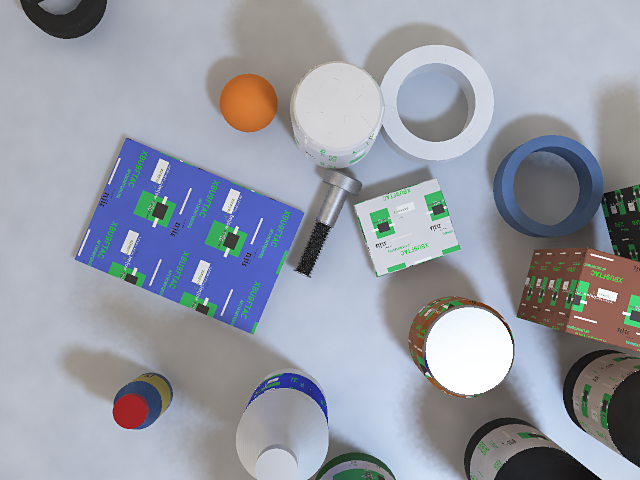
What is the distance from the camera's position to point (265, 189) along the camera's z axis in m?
1.013

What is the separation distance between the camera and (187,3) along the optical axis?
1.016 meters

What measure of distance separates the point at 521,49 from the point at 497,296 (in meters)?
0.250

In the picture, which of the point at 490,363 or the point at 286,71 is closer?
the point at 490,363

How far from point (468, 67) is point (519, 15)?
0.320ft

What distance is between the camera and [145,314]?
101.1 cm

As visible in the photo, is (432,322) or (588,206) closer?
(432,322)

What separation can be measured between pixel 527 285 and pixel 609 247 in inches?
3.71

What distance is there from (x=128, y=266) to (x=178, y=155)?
0.399 ft

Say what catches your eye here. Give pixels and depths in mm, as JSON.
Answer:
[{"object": "bolt", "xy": [327, 216], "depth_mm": 984}]

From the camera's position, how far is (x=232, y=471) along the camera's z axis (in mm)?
1008

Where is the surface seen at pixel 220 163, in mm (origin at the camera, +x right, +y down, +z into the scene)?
(-100, -77, 1013)

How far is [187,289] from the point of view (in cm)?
100.2

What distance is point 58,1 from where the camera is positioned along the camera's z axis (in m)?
0.939

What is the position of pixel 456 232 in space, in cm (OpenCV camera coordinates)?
(13.7, -0.8, 101.2)

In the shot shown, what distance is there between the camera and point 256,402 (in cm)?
82.2

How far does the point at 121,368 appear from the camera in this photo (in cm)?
101.0

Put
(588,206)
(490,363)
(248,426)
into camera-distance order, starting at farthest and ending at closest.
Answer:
(588,206) → (490,363) → (248,426)
